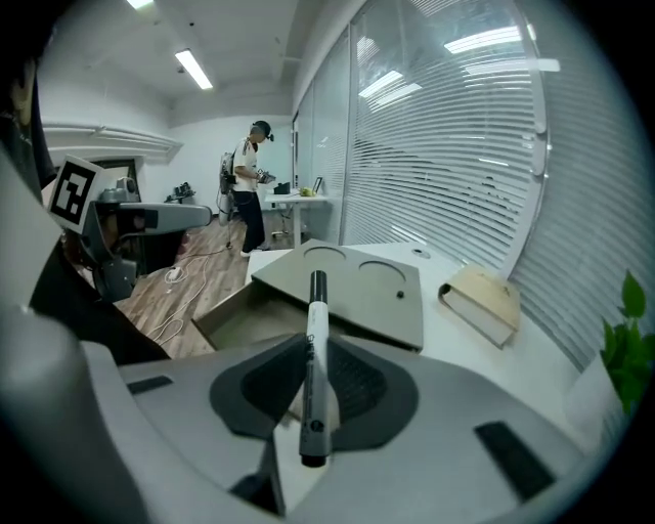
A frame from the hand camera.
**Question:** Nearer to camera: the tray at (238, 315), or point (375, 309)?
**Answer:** point (375, 309)

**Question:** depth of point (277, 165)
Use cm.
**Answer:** 350.4 centimetres

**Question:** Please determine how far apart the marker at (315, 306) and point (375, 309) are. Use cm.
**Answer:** 9.1 centimetres

